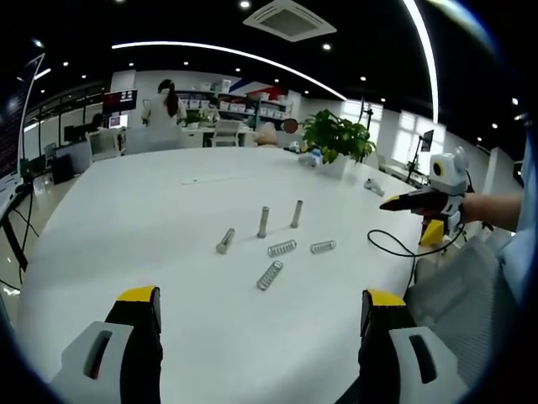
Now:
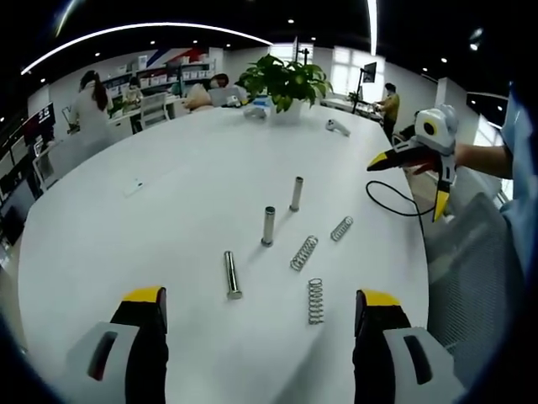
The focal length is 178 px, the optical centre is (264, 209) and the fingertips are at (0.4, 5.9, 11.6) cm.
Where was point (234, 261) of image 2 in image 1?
[233, 235]
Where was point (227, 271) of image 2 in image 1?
[225, 237]
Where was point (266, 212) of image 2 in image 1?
[263, 210]
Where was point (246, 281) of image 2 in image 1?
[234, 248]
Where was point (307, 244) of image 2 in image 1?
[286, 243]
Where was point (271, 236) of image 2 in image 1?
[264, 231]
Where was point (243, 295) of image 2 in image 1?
[227, 252]
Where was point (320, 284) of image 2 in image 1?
[281, 270]
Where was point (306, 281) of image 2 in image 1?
[272, 263]
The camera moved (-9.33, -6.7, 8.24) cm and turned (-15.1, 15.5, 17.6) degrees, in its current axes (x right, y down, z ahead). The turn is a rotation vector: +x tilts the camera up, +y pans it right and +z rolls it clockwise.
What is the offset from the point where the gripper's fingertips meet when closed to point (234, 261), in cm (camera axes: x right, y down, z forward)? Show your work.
Same point in image 1: (233, 235)
Lens distortion: small
Without the rotation = (233, 235) rotated by (15.1, -15.5, -17.6) degrees = (184, 205)
Parallax in y = 205 - 261 = -56 px
Pixels from centre = 205 - 209 = -4 px
Depth = (focal length * move down - pixels from centre * move ahead) / parallax = (178 * (-6.7) - (-4) * 8.24) / (-56) = (-1192.6 - (-32.96)) / (-56) = -1159.64 / (-56) = 20.7 cm
Right of the camera ≈ -3.6 cm
Down from the camera ≈ 6.3 cm
From the fingertips = (right, down, depth) - fingertips = (-3.6, 6.3, 20.7) - (0.4, 5.9, 11.6) = (-4.0, 0.4, 9.1) cm
Between the fingers? no
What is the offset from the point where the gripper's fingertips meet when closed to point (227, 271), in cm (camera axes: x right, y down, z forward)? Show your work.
Same point in image 1: (225, 237)
Lens distortion: small
Without the rotation = (225, 237) rotated by (15.1, -15.5, -17.6) degrees = (176, 210)
Parallax in y = 210 - 271 = -61 px
Pixels from centre = 210 - 209 = 1 px
Depth = (focal length * move down - pixels from centre * move ahead) / parallax = (178 * (-6.7) - 1 * 8.24) / (-61) = (-1192.6 - 8.24) / (-61) = -1200.84 / (-61) = 19.7 cm
Right of the camera ≈ -4.3 cm
Down from the camera ≈ 7.3 cm
From the fingertips = (right, down, depth) - fingertips = (-4.3, 7.3, 19.7) - (0.4, 5.9, 11.6) = (-4.7, 1.4, 8.1) cm
Between the fingers? no
